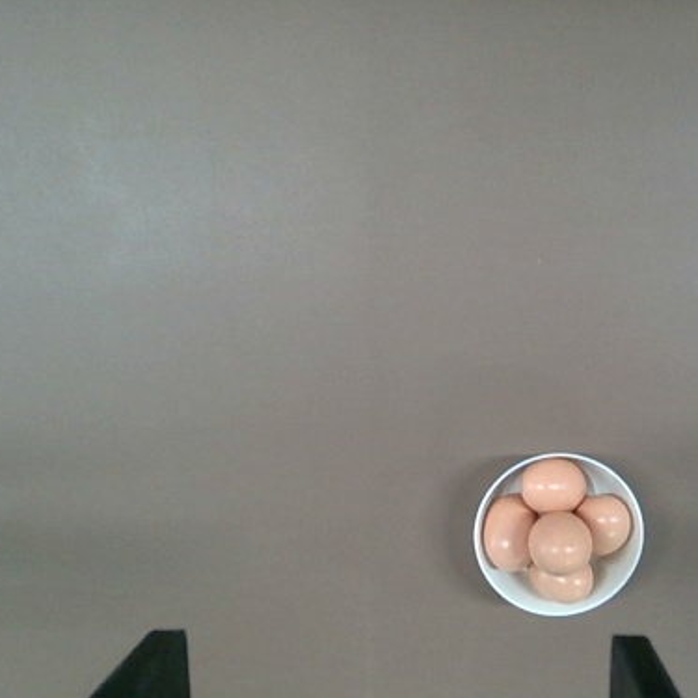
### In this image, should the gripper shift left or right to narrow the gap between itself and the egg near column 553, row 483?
Right.

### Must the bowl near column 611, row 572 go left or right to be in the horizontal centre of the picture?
Left.

